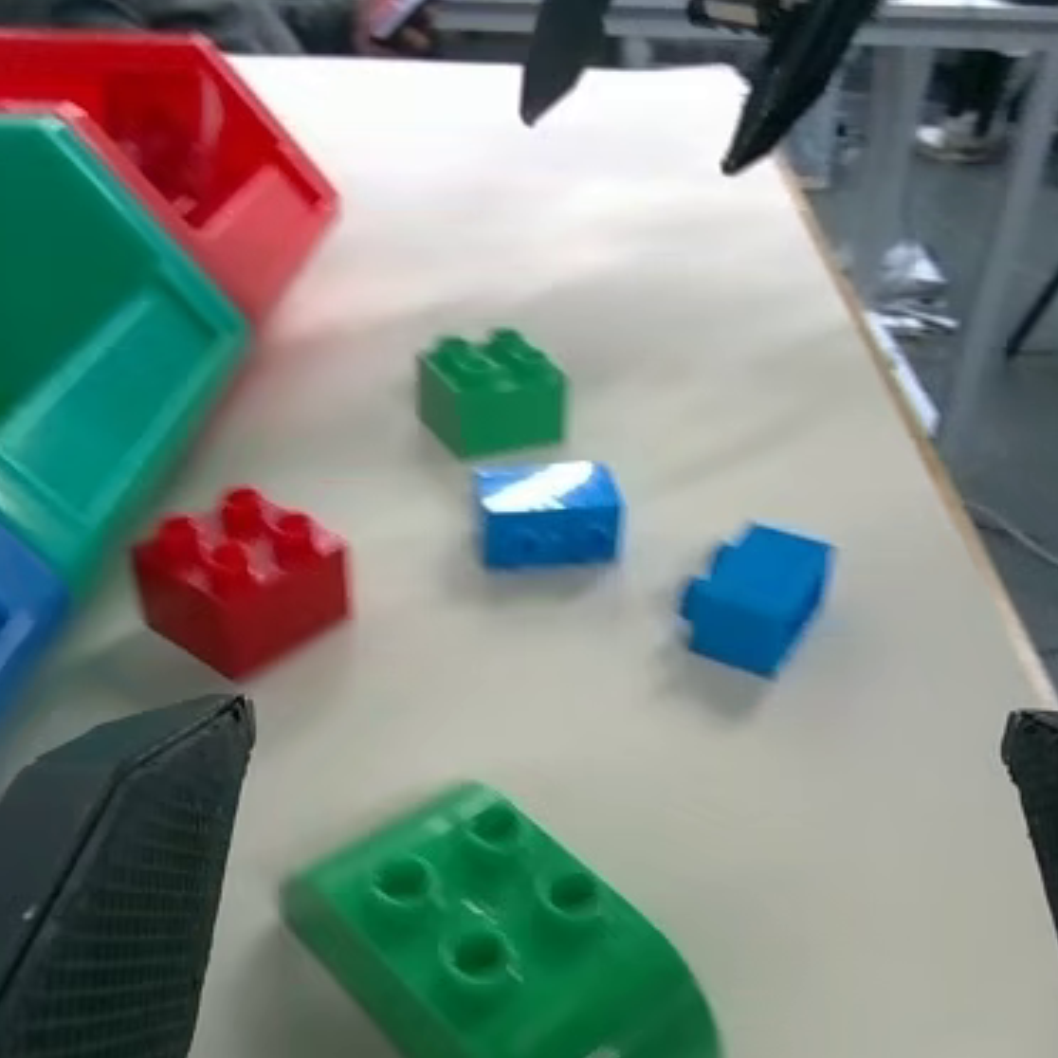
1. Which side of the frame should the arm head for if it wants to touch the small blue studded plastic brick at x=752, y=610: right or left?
right
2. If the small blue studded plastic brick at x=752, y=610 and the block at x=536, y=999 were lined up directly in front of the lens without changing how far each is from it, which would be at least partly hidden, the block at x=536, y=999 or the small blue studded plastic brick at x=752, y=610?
the small blue studded plastic brick
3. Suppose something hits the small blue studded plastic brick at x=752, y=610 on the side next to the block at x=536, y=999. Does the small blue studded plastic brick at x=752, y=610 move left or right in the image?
right
